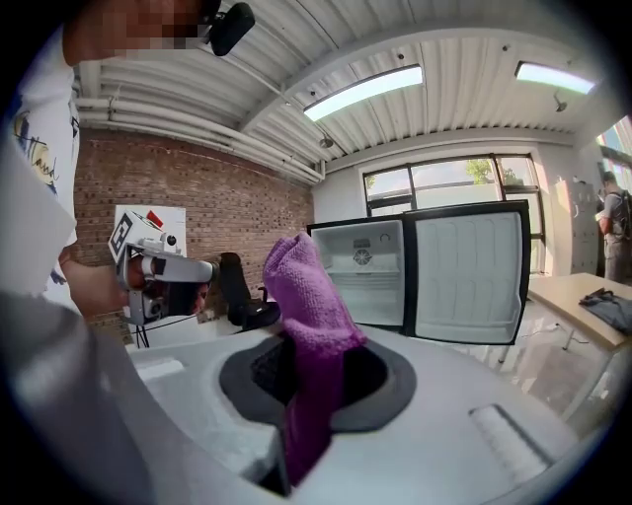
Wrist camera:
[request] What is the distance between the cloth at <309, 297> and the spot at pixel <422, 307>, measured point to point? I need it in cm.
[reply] 50.8 centimeters
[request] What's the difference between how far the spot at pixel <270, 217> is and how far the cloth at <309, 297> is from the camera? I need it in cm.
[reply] 221.2 centimeters
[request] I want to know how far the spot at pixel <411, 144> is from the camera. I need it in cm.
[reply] 195.7 centimeters
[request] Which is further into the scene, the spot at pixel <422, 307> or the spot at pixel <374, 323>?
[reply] the spot at pixel <374, 323>
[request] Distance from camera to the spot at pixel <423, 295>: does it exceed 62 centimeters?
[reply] no
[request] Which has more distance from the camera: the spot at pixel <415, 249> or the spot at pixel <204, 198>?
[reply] the spot at pixel <204, 198>
